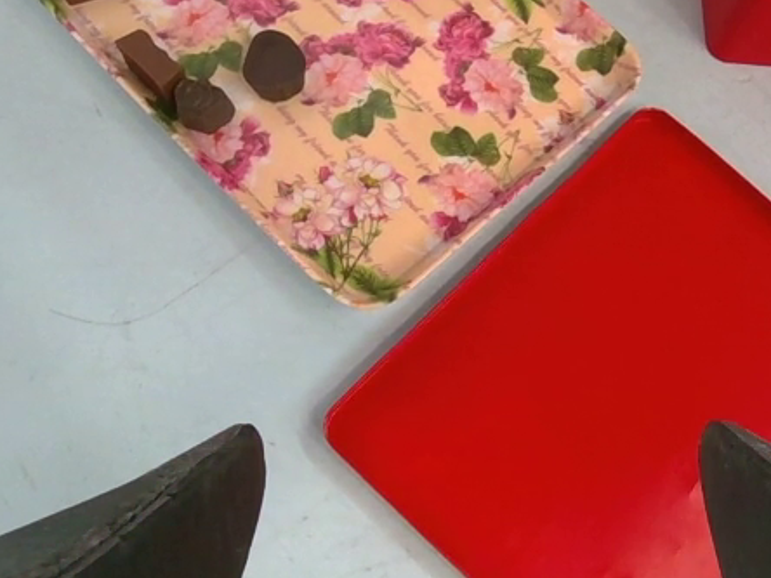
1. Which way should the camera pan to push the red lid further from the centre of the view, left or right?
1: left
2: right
1
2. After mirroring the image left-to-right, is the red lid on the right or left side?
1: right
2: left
2
